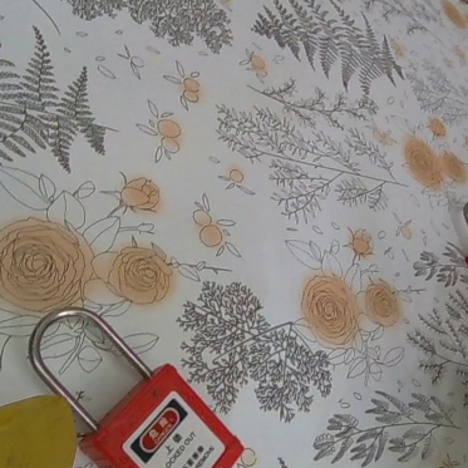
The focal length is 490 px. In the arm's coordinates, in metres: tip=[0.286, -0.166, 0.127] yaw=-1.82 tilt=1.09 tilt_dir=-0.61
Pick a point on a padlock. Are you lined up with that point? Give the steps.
Padlock: pixel (162, 446)
Spot straight below the gripper: (119, 459)
Error right in the picture ≈ 0.015 m
Error up in the picture ≈ 0.005 m
Picture right, in the arm's axes = (cos(yaw), sin(yaw)) = (cos(-1.82), sin(-1.82)) = (-0.247, -0.969)
Picture up, in the arm's axes = (-sin(yaw), cos(yaw)) = (0.969, -0.247)
Move = error right * picture right + error up * picture up = 0.015 * (-0.247, -0.969) + 0.005 * (0.969, -0.247) = (0.001, -0.016) m
Target = tip + move = (0.286, -0.166) + (0.001, -0.016) = (0.287, -0.182) m
Length of the move = sqrt(0.001^2 + (-0.016)^2) = 0.016 m
Lined up (within 0.02 m)? 0.016 < 0.02, so yes
